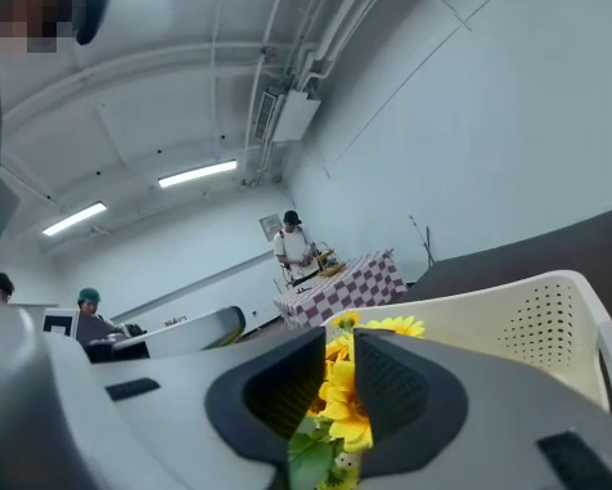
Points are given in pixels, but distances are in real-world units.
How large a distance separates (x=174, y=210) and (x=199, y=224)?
2.115 ft

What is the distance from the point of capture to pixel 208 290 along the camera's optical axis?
3.739 metres

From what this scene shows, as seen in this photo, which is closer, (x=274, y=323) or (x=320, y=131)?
(x=320, y=131)

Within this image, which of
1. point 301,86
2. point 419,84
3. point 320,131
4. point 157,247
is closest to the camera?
point 419,84

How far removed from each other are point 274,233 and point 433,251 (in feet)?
10.791

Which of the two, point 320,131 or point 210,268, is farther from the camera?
point 210,268

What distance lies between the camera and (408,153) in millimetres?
1655

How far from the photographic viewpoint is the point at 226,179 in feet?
12.668

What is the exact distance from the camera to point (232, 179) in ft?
12.991

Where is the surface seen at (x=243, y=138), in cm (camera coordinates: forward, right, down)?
(316.1, -116.5, -187.1)

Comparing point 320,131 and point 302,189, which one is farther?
point 302,189

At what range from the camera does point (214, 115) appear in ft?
7.355

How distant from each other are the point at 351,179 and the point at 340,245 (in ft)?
4.267

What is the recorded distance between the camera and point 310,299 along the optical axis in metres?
1.291

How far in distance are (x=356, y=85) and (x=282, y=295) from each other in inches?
100.37

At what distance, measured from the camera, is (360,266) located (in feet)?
4.916

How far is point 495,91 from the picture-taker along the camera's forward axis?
73.6 centimetres

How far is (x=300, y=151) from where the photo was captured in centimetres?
344.3

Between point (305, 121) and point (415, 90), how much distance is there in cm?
165.1

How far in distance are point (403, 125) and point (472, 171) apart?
2.721ft

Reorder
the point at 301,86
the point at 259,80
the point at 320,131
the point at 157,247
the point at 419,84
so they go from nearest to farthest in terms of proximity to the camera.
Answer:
the point at 419,84
the point at 301,86
the point at 259,80
the point at 320,131
the point at 157,247

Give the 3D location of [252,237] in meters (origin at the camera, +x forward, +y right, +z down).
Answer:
(4.178, -1.150, -0.158)

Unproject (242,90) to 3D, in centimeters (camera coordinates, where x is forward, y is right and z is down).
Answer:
(223.1, -96.9, -211.3)
